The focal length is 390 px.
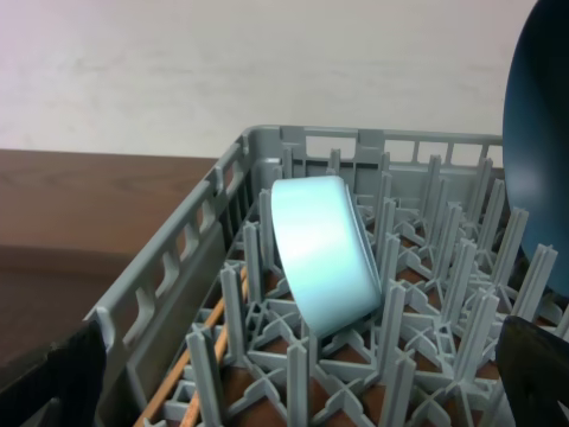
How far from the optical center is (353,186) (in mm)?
470

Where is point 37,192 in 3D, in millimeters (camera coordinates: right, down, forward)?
(-338, -29, 541)

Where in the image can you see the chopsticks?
[221,344]

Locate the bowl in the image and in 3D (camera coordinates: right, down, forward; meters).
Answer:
(324,256), at (0.024, 0.026, 0.230)

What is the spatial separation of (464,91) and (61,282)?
55.1 cm

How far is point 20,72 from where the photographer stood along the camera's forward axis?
637 millimetres

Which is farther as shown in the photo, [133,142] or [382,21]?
[133,142]

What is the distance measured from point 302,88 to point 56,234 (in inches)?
14.85

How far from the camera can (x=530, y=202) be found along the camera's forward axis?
315 mm

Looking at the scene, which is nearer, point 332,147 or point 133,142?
point 332,147

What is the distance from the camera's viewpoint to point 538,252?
260mm

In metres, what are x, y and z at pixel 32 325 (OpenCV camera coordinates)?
(-0.209, 0.093, 0.328)

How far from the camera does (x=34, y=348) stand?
1.011 feet

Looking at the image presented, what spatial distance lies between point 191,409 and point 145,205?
31.7 centimetres

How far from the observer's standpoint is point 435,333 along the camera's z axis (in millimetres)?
293

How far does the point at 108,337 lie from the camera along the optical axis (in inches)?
8.24

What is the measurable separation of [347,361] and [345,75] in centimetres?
41.4

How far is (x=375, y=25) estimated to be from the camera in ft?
1.690

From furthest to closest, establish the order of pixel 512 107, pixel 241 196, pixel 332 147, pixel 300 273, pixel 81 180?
pixel 81 180 > pixel 332 147 > pixel 241 196 > pixel 512 107 > pixel 300 273
